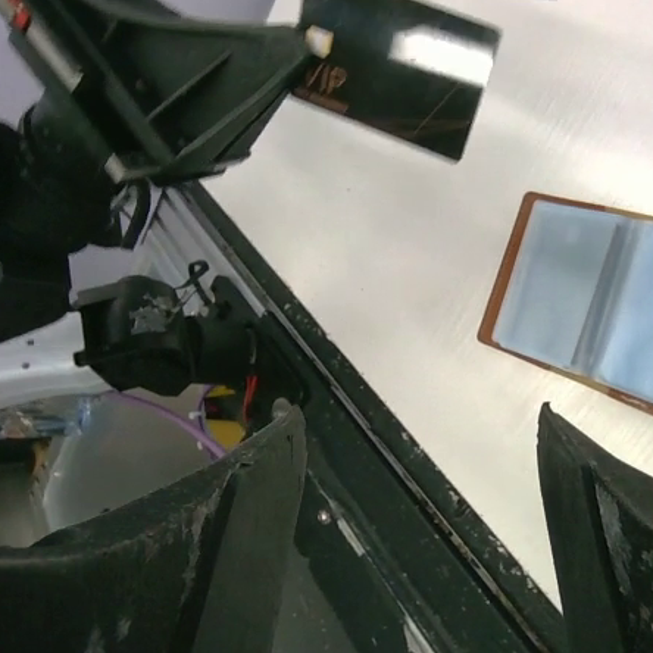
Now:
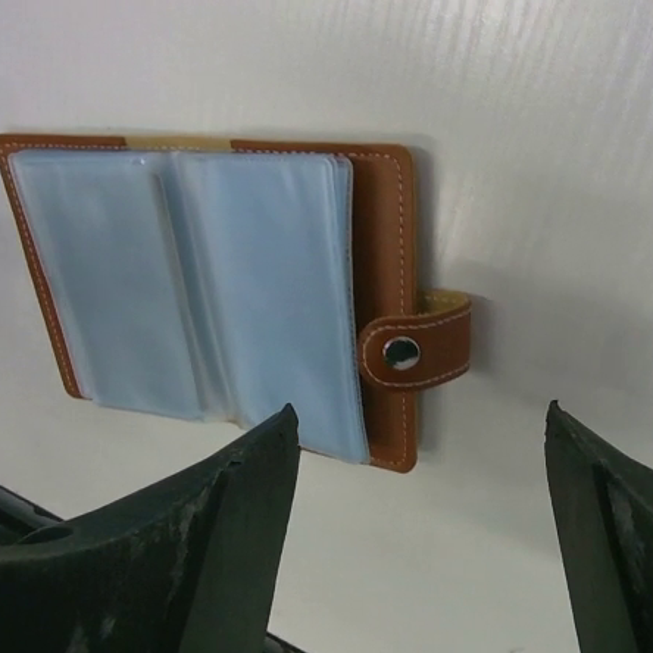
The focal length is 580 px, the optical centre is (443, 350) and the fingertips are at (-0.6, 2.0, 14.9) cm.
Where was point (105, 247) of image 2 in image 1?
[565, 254]
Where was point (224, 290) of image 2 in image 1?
[629, 291]
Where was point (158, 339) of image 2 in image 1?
[568, 311]
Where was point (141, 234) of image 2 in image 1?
[593, 252]
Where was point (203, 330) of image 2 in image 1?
[600, 311]
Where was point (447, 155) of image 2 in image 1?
out of view
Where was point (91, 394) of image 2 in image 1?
[499, 339]
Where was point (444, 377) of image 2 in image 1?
out of view
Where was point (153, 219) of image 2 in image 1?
[605, 245]
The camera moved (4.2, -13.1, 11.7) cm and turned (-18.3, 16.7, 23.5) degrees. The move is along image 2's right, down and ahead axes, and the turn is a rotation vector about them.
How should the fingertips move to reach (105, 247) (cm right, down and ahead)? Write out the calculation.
In image 1: (565, 254)
Lens distortion: small
With the camera's turn undone = (565, 254) rotated by (18.3, -16.7, -23.5) degrees = (307, 40)
Shift in y = 40 - 247 = -207 px
Pixels from centre = 40 - 350 = -310 px
Depth = (focal length * move down - pixels from centre * move ahead) / shift = (580 * (-13.1) - (-310) * 11.7) / (-207) = (-7598 - (-3627)) / (-207) = -3971 / (-207) = 19.2 cm
Right of the camera: about -11.4 cm
Down from the camera: about -3.4 cm
From the fingertips = (right, down, depth) - fingertips = (-11.4, -3.4, 19.2) - (-0.6, 2.0, 14.9) = (-10.8, -5.4, 4.3) cm
Between the fingers? no
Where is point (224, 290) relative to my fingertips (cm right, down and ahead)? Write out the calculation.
In image 1: (629, 291)
Lens distortion: small
With the camera's turn undone = (629, 291) rotated by (18.3, -16.7, -23.5) degrees = (387, 60)
Shift in y = 60 - 290 = -230 px
Pixels from centre = 60 - 350 = -290 px
Depth = (focal length * move down - pixels from centre * move ahead) / shift = (580 * (-13.1) - (-290) * 11.7) / (-230) = (-7598 - (-3393)) / (-230) = -4205 / (-230) = 18.3 cm
Right of the camera = (x - centre x) * depth / focal length = (224 - 443) * 18.3 / 580 = -6.9 cm
Down from the camera = (y - centre y) * depth / focal length = (290 - 350) * 18.3 / 580 = -1.9 cm
From the fingertips = (right, down, depth) - fingertips = (-6.9, -1.9, 18.3) - (-0.6, 2.0, 14.9) = (-6.3, -3.9, 3.4) cm
Between the fingers? no
